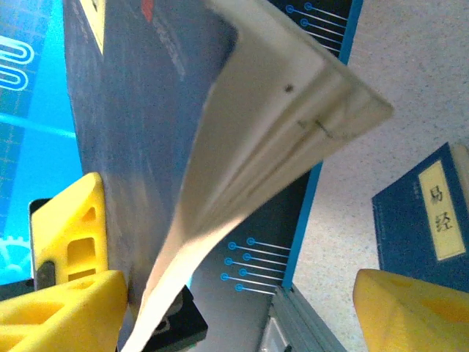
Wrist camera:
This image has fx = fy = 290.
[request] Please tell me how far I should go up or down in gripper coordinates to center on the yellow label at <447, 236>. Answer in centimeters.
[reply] down by 8.4 centimeters
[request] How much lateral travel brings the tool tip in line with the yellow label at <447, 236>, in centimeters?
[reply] right by 18.4 centimeters
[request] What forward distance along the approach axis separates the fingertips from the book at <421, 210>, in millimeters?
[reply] 176 millimeters
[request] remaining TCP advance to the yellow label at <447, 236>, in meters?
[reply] 0.134 meters
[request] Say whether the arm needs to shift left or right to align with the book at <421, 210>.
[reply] right
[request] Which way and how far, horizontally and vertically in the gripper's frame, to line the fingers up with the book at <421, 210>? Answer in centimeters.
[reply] right by 18.5 centimeters and down by 8.4 centimeters
